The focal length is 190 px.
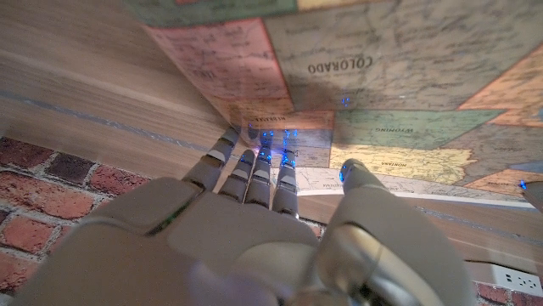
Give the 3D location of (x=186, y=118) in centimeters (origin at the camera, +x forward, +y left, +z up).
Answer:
(18.2, 8.6, 3.7)

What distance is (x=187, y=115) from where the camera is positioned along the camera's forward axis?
176 mm

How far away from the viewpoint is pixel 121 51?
0.407ft

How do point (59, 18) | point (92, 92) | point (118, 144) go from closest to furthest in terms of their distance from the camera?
point (59, 18), point (92, 92), point (118, 144)

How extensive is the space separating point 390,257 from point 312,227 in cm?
46.9

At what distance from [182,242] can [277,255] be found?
0.094ft

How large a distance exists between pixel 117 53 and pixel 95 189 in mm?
452

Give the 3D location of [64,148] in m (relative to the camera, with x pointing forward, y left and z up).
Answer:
(0.399, 0.446, 0.023)

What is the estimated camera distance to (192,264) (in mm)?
53

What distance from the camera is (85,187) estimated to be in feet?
1.416

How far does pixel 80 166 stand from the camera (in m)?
0.444

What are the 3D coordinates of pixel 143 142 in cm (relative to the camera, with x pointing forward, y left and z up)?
(26.5, 18.4, 2.3)

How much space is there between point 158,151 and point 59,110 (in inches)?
4.44

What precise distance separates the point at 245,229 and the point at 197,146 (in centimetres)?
19.7

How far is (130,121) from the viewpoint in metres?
0.216

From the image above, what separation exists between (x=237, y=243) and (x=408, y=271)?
0.047 meters

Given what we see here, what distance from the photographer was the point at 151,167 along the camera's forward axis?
384 millimetres

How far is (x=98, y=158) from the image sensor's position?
413 mm

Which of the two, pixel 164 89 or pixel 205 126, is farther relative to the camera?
pixel 205 126

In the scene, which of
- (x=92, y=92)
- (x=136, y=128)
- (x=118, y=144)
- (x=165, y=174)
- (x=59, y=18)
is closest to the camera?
(x=59, y=18)

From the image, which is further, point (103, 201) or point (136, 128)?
point (103, 201)

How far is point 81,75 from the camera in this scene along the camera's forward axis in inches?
6.20
